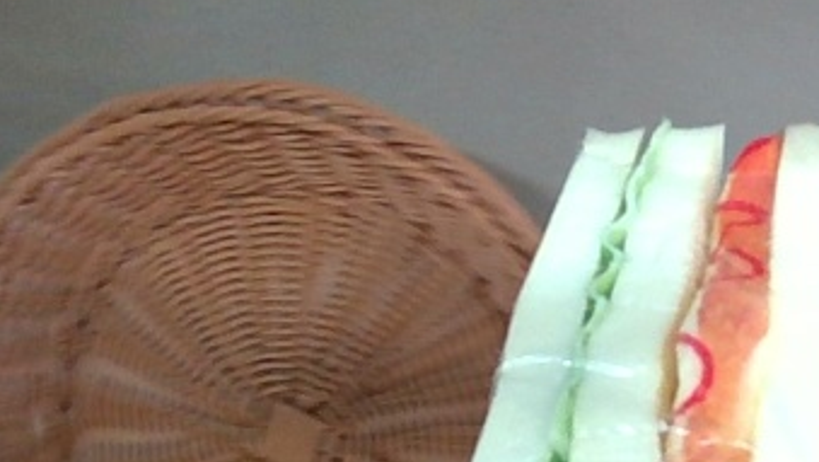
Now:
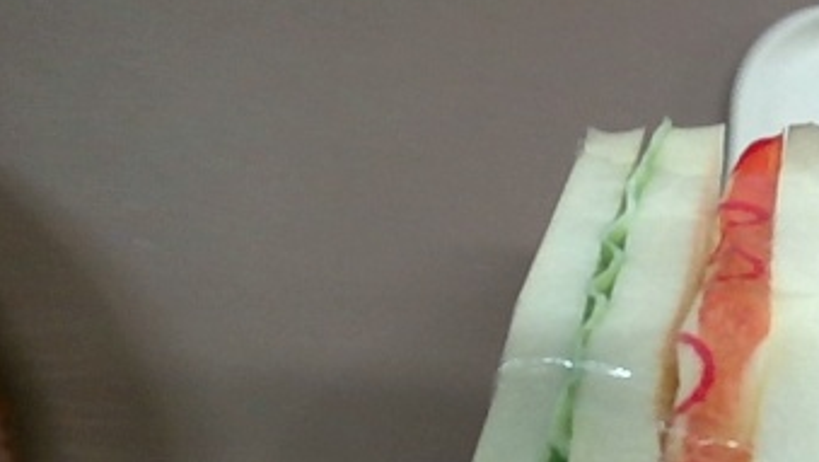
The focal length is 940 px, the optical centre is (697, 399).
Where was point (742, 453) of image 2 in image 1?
moved
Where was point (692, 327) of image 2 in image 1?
moved
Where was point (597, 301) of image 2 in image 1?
moved
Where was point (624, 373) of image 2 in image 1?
moved
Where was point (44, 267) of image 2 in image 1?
hidden
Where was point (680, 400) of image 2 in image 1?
moved
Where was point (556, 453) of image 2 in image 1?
moved
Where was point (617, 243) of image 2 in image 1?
moved
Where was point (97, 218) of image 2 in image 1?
hidden
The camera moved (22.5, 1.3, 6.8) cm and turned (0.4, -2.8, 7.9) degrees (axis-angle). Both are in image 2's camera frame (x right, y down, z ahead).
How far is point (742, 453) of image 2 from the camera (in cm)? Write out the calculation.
Match in image 1: it moved, so can't triangulate
Estimated depth ≈ 12.1 cm
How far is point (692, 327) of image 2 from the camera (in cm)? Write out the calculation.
Match in image 1: it moved, so can't triangulate
Estimated depth ≈ 12.8 cm
